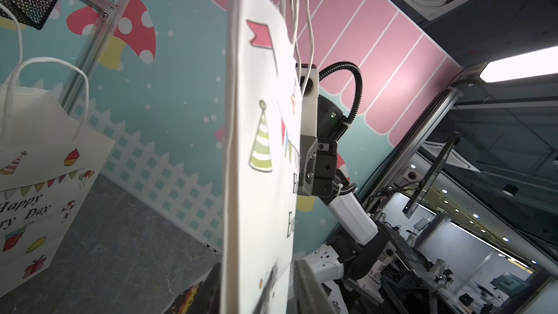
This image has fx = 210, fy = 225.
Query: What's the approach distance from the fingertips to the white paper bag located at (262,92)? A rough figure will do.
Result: About 19 millimeters
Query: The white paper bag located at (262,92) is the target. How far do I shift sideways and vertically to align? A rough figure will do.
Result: 2 millimeters to the right, then 71 millimeters up
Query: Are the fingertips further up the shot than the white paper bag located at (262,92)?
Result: No
